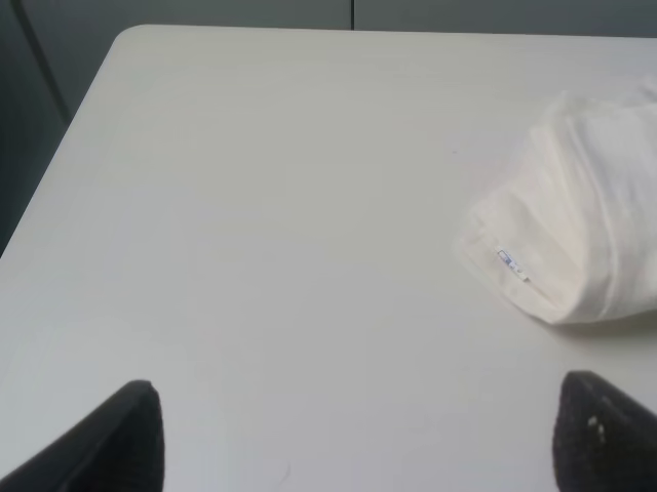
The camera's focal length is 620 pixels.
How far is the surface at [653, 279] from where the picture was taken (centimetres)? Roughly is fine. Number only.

35

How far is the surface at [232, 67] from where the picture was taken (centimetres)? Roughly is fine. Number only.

60

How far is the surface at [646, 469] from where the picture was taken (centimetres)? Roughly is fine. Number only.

9

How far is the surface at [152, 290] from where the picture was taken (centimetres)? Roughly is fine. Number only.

43

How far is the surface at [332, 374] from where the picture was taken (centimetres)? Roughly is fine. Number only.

39

